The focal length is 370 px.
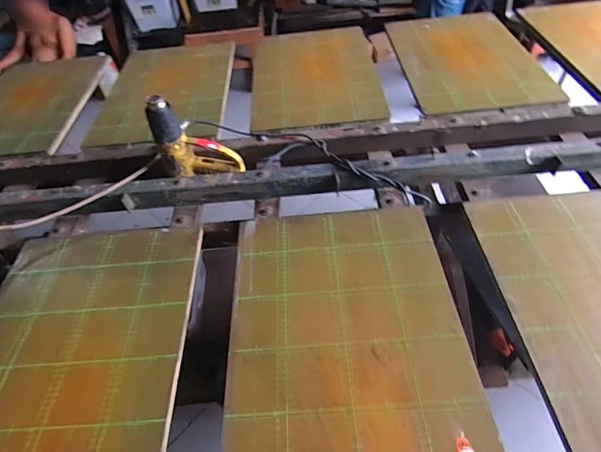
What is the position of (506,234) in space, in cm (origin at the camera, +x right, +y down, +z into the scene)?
(40.0, 1.6, 72.5)

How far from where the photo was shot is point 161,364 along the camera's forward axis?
0.63 meters

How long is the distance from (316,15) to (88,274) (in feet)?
7.68

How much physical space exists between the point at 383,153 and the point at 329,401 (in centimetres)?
58.9

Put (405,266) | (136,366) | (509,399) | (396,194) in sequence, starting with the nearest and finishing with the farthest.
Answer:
(136,366), (405,266), (396,194), (509,399)

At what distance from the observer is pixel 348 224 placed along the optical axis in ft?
2.61

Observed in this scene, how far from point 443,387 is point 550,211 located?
1.492 feet

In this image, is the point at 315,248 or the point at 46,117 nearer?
the point at 315,248

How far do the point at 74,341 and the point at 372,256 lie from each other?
22.27 inches

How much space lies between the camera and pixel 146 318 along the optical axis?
2.254 feet

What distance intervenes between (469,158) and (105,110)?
1.01m

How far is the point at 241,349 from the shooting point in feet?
2.09

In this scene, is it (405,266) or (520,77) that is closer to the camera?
(405,266)

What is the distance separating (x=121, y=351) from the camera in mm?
654

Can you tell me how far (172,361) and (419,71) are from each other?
109.6cm

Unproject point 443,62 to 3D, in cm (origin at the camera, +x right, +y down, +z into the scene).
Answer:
(45.0, -51.4, 117.9)

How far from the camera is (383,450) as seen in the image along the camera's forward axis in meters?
0.53

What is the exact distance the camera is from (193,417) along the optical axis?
1253 millimetres

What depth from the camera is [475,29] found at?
3.888ft

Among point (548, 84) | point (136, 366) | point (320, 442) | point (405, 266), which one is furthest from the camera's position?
point (548, 84)

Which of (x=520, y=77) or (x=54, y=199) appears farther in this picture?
(x=520, y=77)

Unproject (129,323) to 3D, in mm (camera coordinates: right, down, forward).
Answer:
(-309, 176, 677)

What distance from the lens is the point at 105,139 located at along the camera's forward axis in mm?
1032
